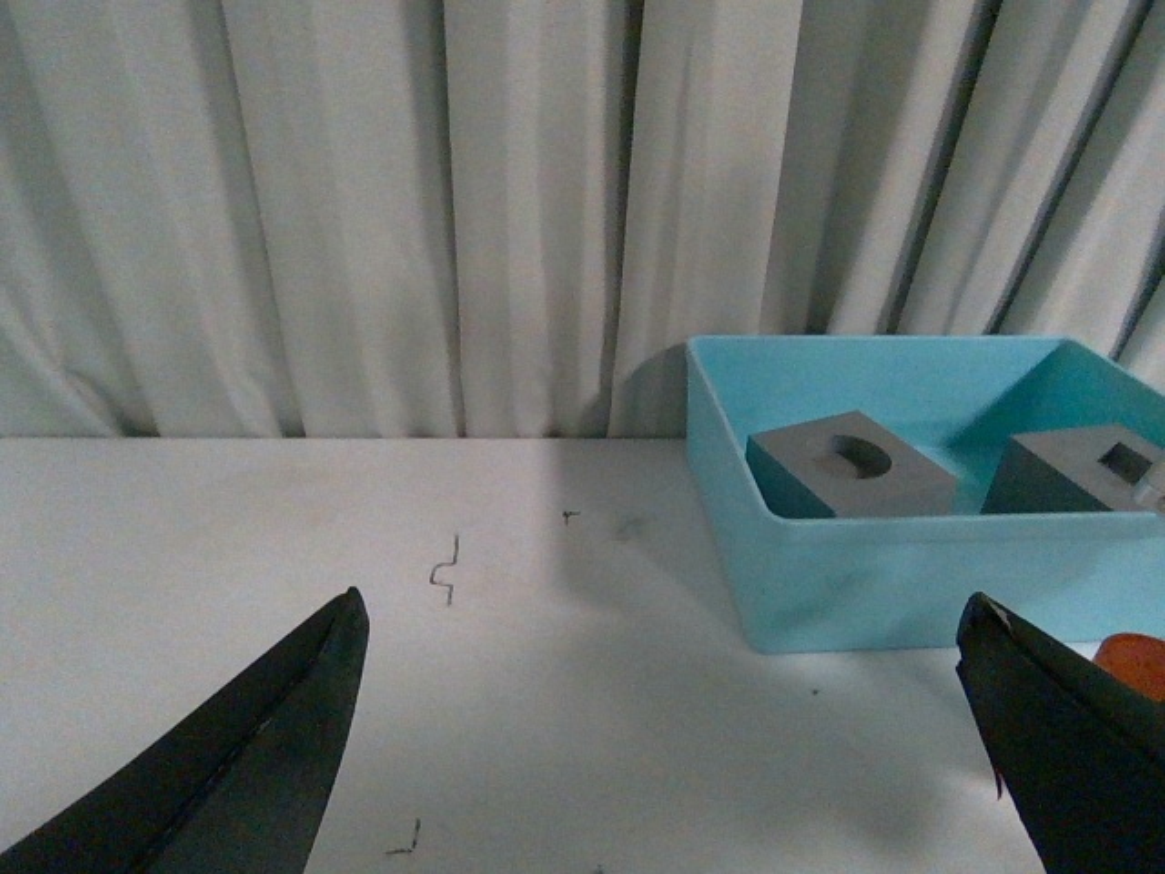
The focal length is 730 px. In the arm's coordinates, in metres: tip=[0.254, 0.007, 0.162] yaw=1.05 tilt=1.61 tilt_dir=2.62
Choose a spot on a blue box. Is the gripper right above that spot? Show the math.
Blue box: at (874, 583)
Spot straight below the gripper: below the image
Error right in the image ≈ 0.153 m
Error up in the image ≈ 0.226 m
Image right, in the arm's axes = (cos(yaw), sin(yaw)) = (cos(1.05), sin(1.05)) = (0.498, 0.867)
Image up, in the arm's axes = (-sin(yaw), cos(yaw)) = (-0.867, 0.498)
Move = error right × image right + error up × image up = 0.153 × (0.498, 0.867) + 0.226 × (-0.867, 0.498) = (-0.120, 0.245) m
New position = tip + move = (0.254, 0.007) + (-0.120, 0.245) = (0.134, 0.252) m
Length of the move = √((-0.120)² + 0.245²) = 0.273 m
Lined up (within 0.02 m)? 0.273 ≥ 0.02, so no
